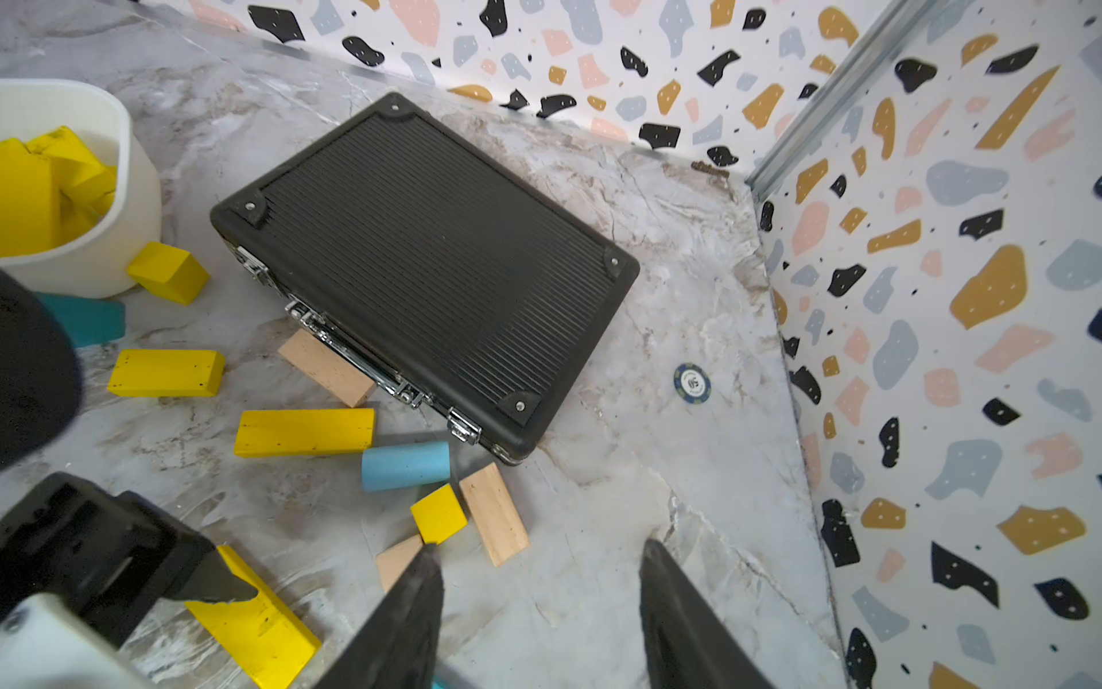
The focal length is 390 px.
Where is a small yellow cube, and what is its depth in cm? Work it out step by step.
Pixel: (439, 512)
Edge pixels: (426, 496), (450, 536)
Apparent size = sqrt((450 - 426)^2 + (536 - 496)^2) = 47 px
Actual size: about 3.0 cm
Depth = focal length * actual size / apparent size = 390 * 3.0 / 47 = 24.9 cm
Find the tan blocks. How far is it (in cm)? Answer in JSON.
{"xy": [495, 518], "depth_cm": 27.6}
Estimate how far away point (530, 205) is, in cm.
35.8
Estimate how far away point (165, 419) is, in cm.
28.2
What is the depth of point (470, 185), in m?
0.352
